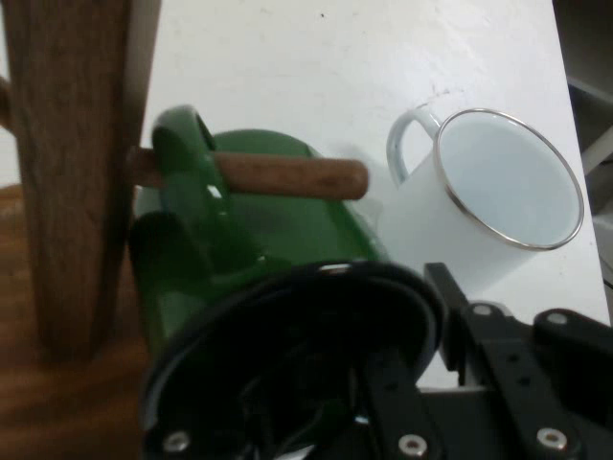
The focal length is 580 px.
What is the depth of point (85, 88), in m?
0.109
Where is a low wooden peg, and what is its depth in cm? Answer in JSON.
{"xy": [287, 177], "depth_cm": 12.3}
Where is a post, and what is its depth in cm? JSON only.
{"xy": [72, 163], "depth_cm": 12.4}
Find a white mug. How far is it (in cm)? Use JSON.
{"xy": [497, 193], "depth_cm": 32.8}
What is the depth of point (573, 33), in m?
1.290
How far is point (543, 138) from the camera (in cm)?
31.3
